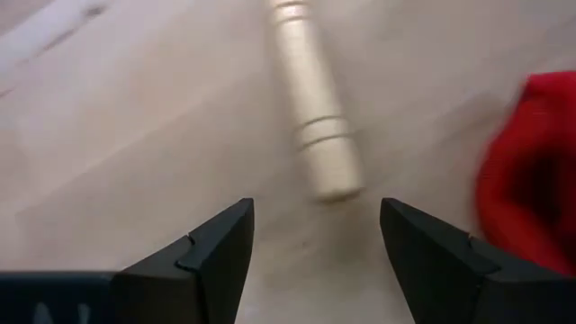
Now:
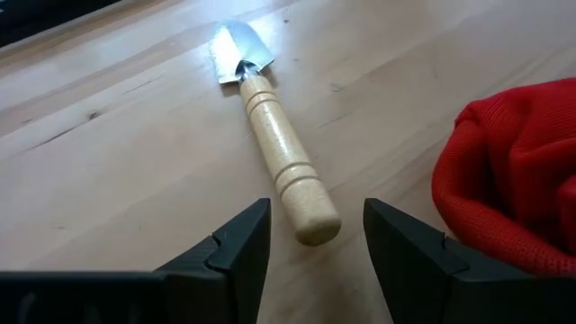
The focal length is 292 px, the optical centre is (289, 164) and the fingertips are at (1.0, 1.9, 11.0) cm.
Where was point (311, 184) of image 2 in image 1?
[336, 148]
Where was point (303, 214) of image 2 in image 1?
[322, 179]
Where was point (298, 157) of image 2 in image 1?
[326, 109]
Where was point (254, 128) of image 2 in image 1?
[279, 53]
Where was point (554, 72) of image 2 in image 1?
out of view
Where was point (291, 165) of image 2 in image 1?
[315, 119]
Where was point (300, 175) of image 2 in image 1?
[324, 135]
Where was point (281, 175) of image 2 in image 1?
[303, 128]
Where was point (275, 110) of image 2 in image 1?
[306, 34]
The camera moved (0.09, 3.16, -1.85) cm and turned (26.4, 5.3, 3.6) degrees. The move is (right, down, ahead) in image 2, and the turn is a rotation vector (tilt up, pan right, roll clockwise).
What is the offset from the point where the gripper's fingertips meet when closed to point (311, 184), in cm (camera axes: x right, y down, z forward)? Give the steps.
Same point in image 1: (336, 148)
Lens distortion: small
Without the rotation = (336, 148) rotated by (-26.4, -5.3, -3.6) degrees = (314, 287)
Disparity in y = 287 − 184 = 103 px
Pixels from centre = 287 − 164 = 123 px
Depth = (focal length × move down − pixels from centre × move ahead) / disparity = (292 × 3.16 − 123 × (-1.85)) / 103 = (922.72 − (-227.55)) / 103 = 1150.27 / 103 = 11.2 cm
Right of the camera = (x − centre x) × depth / focal length = (311 − 289) × 11.2 / 292 = 0.8 cm
Down from the camera = (y − centre y) × depth / focal length = (184 − 164) × 11.2 / 292 = 0.8 cm
From the fingertips = (right, down, depth) − fingertips = (0.8, 0.8, 11.2) − (1.0, 1.9, 11.0) = (-0.2, -1.1, 0.2) cm
Between the fingers? maybe
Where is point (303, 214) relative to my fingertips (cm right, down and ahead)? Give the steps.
Same point in image 1: (322, 179)
Lens distortion: small
Without the rotation = (322, 179) rotated by (-26.4, -5.3, -3.6) degrees = (303, 326)
Disparity in y = 326 − 214 = 112 px
Pixels from centre = 326 − 164 = 162 px
Depth = (focal length × move down − pixels from centre × move ahead) / disparity = (292 × 3.16 − 162 × (-1.85)) / 112 = (922.72 − (-299.7)) / 112 = 1222.42 / 112 = 10.9 cm
Right of the camera = (x − centre x) × depth / focal length = (303 − 289) × 10.9 / 292 = 0.5 cm
Down from the camera = (y − centre y) × depth / focal length = (214 − 164) × 10.9 / 292 = 1.9 cm
From the fingertips = (right, down, depth) − fingertips = (0.5, 1.9, 10.9) − (1.0, 1.9, 11.0) = (-0.5, 0.0, -0.1) cm
Between the fingers? yes
